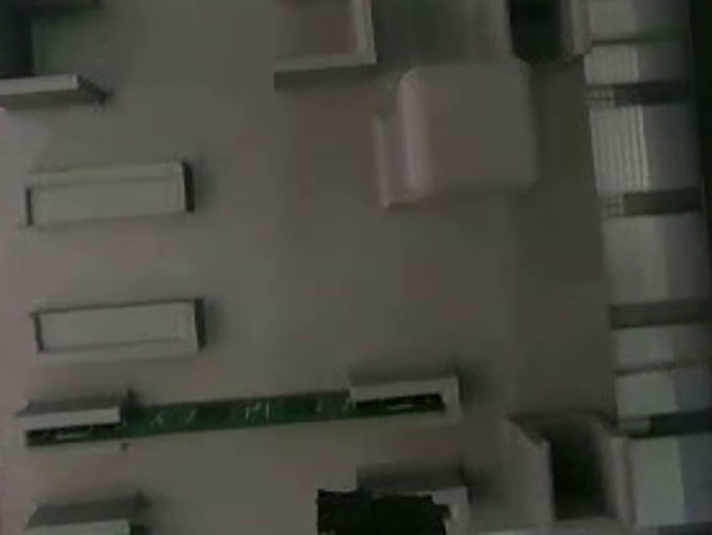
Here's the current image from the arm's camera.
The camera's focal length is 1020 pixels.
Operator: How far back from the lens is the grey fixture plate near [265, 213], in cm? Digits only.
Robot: 35.1
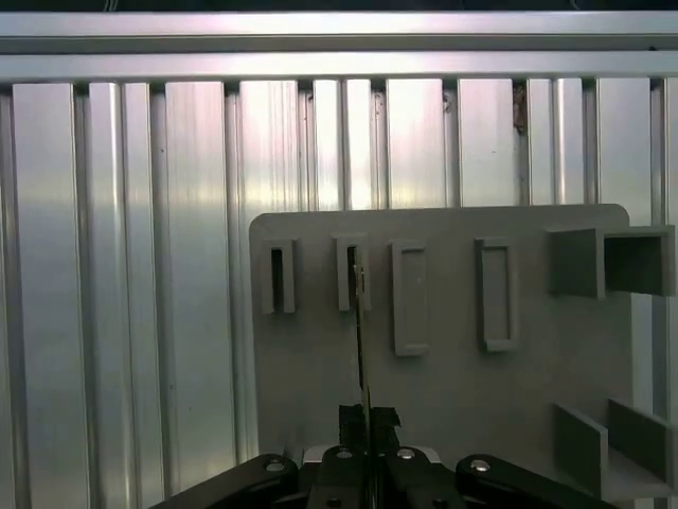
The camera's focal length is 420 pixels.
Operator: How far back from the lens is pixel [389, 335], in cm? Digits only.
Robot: 22.2
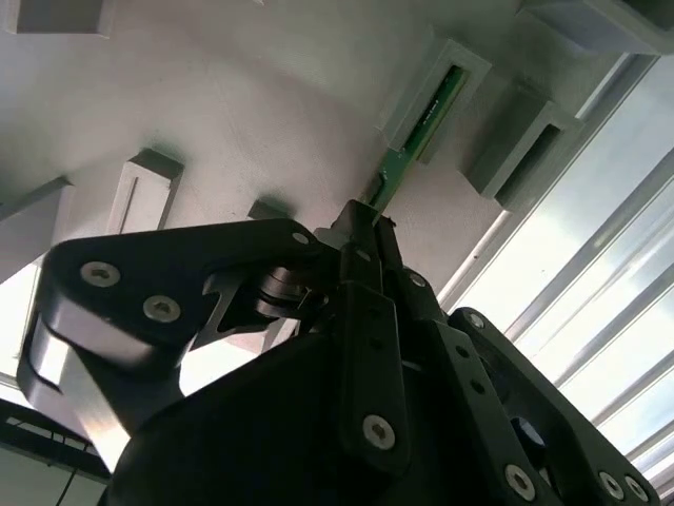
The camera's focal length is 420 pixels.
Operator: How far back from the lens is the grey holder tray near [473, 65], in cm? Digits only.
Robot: 12.1
